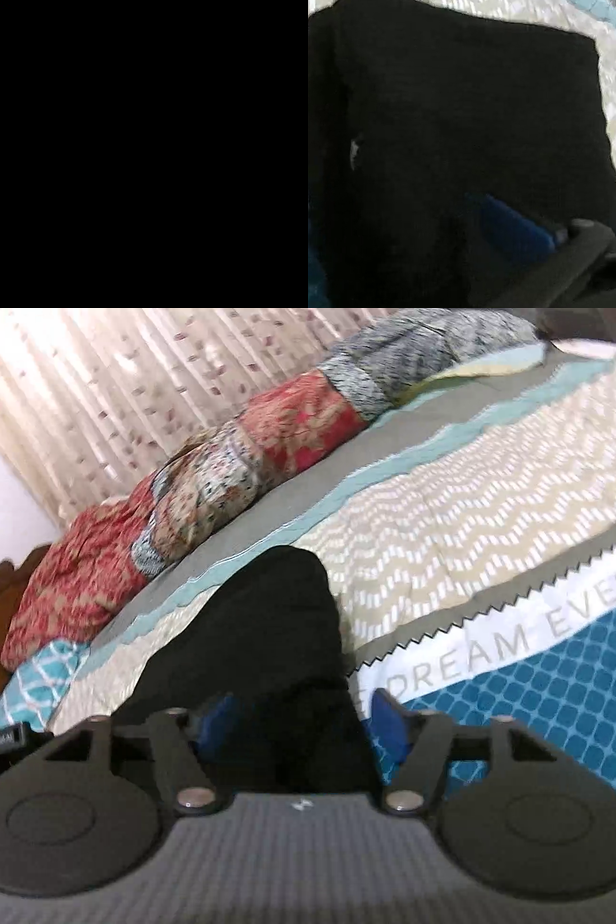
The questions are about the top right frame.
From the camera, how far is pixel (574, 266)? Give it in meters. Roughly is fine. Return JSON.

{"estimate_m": 0.09}

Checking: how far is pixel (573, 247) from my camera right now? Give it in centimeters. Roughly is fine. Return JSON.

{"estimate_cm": 10}

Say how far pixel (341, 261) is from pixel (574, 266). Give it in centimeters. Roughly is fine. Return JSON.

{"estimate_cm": 11}

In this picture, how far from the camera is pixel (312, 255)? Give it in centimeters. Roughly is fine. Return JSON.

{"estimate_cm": 17}

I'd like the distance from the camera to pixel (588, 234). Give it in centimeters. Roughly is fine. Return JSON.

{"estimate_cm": 10}

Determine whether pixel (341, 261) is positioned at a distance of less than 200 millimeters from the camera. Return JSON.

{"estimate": true}

